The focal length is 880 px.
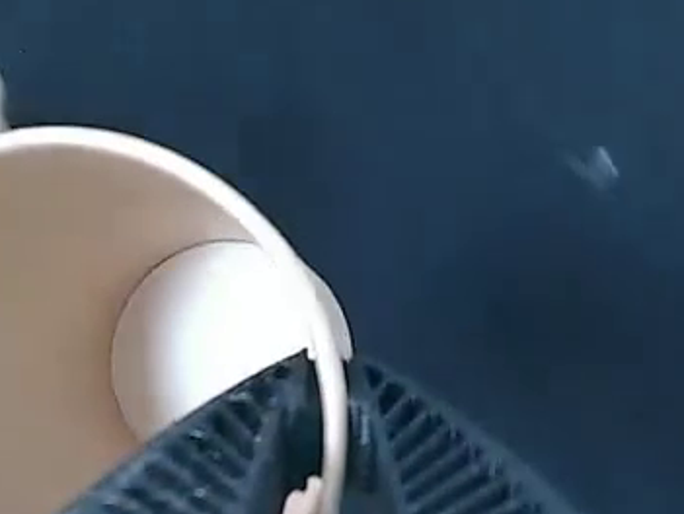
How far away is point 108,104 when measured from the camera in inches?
15.18

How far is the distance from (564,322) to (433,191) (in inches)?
3.14

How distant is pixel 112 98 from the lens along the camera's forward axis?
386 millimetres

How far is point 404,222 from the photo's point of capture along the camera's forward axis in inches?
15.03

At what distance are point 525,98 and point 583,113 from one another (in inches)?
1.11

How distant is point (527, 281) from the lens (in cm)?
37.9

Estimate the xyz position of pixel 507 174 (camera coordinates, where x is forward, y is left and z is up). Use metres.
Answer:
(0.392, -0.074, 0.037)

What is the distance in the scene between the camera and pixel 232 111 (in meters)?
0.389

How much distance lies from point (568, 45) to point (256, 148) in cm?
15.7

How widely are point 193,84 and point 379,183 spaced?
93mm

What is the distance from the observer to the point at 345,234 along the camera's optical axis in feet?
1.242

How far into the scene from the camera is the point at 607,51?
16.29 inches

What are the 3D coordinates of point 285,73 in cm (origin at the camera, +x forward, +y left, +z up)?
(39.7, 2.5, 8.3)

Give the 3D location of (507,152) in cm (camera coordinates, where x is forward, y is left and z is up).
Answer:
(39.5, -7.5, 4.7)

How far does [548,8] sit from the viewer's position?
41.8cm

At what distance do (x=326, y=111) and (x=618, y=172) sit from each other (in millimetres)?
136

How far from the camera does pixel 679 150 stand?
0.402 meters

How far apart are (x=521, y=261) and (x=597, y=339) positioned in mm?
46
